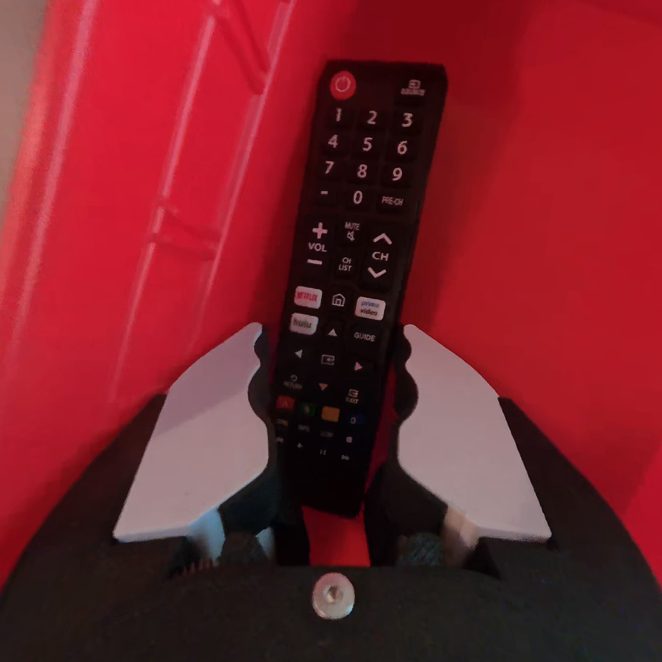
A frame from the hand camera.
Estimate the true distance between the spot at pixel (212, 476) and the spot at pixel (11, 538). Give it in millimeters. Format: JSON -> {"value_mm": 41}
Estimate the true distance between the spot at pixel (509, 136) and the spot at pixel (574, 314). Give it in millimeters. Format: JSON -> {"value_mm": 76}
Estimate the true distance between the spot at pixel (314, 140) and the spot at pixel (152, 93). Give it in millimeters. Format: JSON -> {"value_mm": 70}
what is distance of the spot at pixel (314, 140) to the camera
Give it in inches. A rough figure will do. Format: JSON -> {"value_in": 5}
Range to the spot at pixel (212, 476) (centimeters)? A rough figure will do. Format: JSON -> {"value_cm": 7}
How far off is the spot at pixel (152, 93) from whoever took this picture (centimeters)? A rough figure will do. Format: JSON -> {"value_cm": 7}
